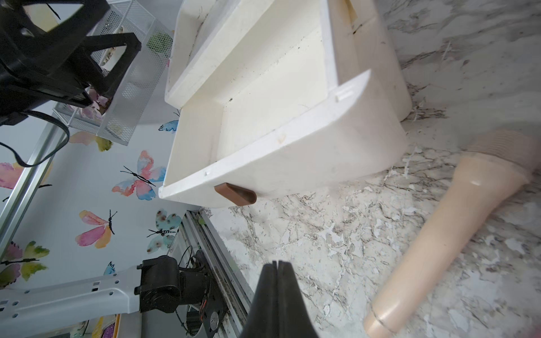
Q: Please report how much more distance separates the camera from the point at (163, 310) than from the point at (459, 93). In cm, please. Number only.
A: 12.5
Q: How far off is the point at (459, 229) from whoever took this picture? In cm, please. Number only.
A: 18.9
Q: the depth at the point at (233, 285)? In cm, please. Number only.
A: 41.5
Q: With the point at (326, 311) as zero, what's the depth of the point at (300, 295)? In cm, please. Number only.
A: -19.5
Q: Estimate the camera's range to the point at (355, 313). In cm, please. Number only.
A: 24.3
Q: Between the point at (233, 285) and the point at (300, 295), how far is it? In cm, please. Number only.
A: 40.7
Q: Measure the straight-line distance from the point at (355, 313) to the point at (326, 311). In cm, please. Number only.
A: 4.2
